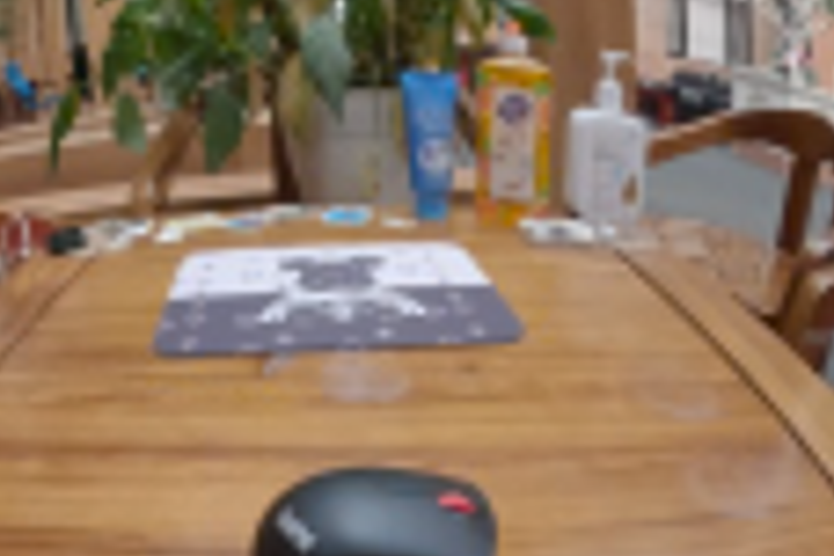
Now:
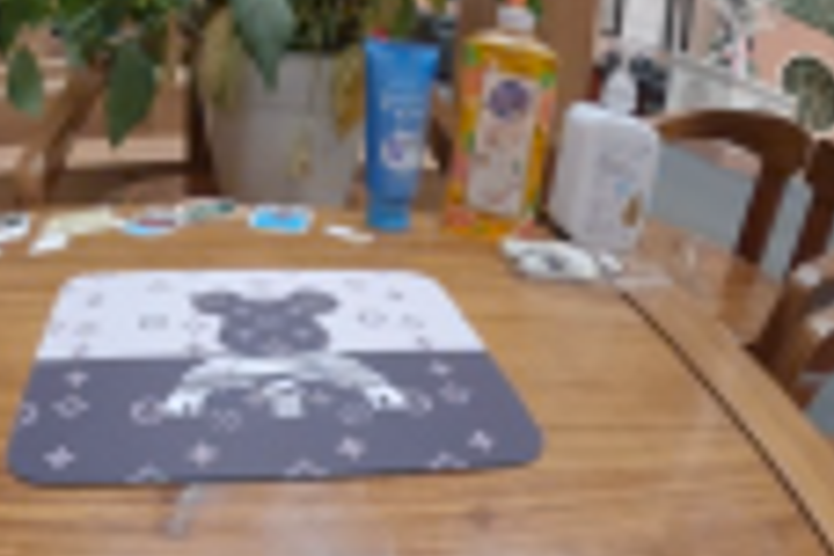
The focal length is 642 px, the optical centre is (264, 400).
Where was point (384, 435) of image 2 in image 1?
[408, 327]
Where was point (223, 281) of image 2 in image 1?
[302, 253]
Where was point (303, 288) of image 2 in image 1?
[360, 254]
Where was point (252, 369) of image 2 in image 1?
[320, 298]
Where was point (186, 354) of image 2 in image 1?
[275, 292]
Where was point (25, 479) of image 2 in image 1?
[164, 354]
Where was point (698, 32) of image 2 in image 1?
[759, 45]
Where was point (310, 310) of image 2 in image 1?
[364, 266]
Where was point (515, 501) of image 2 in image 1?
[497, 360]
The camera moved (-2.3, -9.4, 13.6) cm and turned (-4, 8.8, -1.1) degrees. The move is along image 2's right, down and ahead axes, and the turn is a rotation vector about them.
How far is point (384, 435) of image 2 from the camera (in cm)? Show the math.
Match in image 1: (408, 327)
Lens distortion: small
Without the rotation = (408, 327) rotated by (4, -8.8, 1.1) degrees = (310, 285)
Disparity in y = 285 − 435 = -150 px
Pixels from centre = 285 − 400 = -115 px
Depth = (focal length × move down − pixels from centre × move ahead) ÷ disparity = (642 × (-9.4) − (-115) × 13.6) ÷ (-150) = (-6034.8 − (-1564)) ÷ (-150) = -4470.8 ÷ (-150) = 29.8 cm
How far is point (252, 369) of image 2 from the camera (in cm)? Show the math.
Match in image 1: (320, 298)
Lens distortion: small
Without the rotation = (320, 298) rotated by (4, -8.8, 1.1) degrees = (224, 252)
Disparity in y = 252 − 369 = -117 px
Pixels from centre = 252 − 400 = -148 px
Depth = (focal length × move down − pixels from centre × move ahead) ÷ disparity = (642 × (-9.4) − (-148) × 13.6) ÷ (-117) = (-6034.8 − (-2012.8)) ÷ (-117) = -4022 ÷ (-117) = 34.4 cm
